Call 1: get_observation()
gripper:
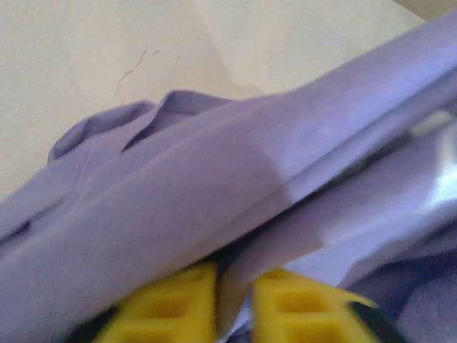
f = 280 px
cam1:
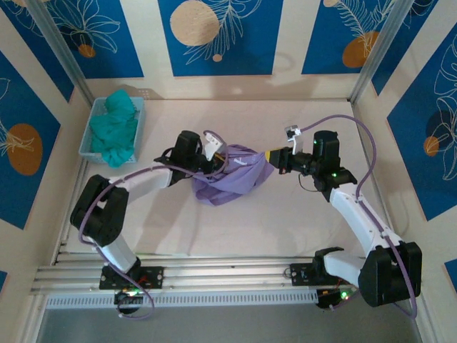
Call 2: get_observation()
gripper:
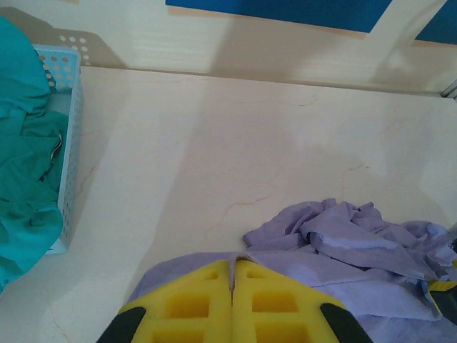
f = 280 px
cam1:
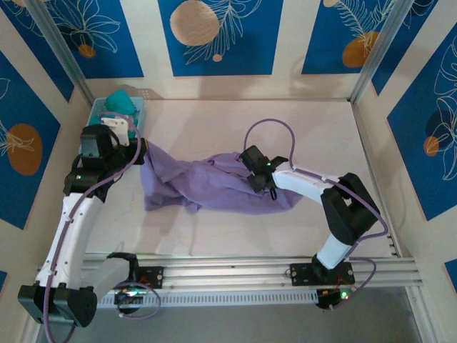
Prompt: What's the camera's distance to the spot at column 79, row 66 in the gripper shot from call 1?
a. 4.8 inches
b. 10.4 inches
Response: b

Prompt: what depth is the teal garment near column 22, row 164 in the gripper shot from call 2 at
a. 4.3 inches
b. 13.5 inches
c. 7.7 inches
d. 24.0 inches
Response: b

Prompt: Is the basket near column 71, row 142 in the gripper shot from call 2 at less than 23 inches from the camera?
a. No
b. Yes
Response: b

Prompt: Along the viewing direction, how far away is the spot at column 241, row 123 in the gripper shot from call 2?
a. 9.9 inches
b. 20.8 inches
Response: b

